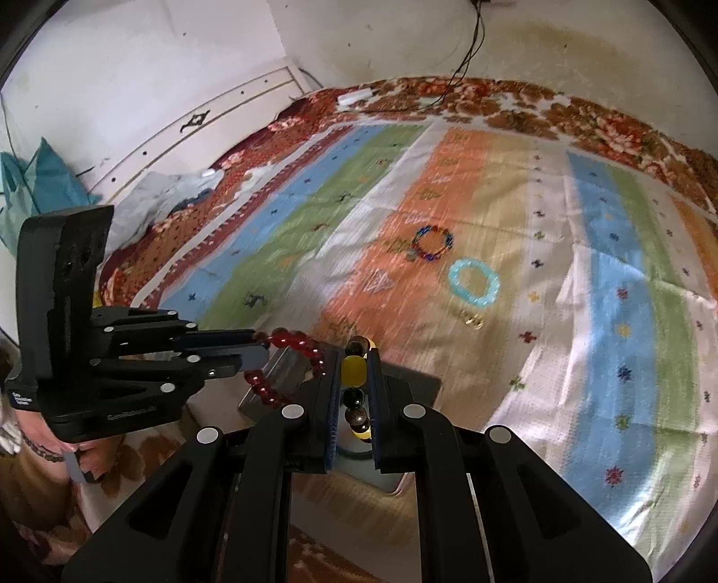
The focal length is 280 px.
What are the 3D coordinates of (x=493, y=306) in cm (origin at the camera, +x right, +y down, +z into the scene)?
(15.2, 1.4, 28.3)

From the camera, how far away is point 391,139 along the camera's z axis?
0.617 m

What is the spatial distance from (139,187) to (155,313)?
81.9 centimetres

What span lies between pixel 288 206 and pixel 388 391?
48.8 centimetres

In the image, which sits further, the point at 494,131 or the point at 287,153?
the point at 287,153

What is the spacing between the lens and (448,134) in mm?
581

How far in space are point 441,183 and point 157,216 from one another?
74.1 centimetres

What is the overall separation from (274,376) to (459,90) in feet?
3.410

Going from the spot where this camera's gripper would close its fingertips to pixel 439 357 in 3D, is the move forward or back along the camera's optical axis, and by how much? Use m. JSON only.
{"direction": "forward", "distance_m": 0.131}

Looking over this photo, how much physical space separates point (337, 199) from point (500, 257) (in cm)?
30.0

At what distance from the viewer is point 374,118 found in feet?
2.487

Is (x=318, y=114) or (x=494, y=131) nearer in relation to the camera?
(x=494, y=131)

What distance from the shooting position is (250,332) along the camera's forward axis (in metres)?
0.171

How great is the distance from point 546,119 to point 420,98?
43.8cm

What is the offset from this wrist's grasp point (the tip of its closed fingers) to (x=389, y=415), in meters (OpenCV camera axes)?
(0.009, 0.001, -0.051)

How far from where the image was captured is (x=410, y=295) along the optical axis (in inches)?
12.55

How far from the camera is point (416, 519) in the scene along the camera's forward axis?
16.5 centimetres

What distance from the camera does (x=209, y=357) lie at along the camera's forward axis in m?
0.136

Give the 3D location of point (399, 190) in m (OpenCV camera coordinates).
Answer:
(0.075, -0.185, 0.465)

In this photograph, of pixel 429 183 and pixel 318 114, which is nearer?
pixel 429 183

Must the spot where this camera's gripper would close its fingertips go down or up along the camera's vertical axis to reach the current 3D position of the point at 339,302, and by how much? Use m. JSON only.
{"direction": "up", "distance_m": 0.026}

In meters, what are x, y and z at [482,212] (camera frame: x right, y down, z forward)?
(0.191, -0.125, 0.382)

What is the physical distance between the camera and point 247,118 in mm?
902

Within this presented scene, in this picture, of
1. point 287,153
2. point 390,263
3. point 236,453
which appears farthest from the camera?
point 287,153

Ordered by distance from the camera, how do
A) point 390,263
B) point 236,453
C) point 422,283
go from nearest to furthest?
point 236,453 → point 422,283 → point 390,263

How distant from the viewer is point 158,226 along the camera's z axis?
0.598m

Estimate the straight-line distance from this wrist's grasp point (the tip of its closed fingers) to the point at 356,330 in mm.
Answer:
174
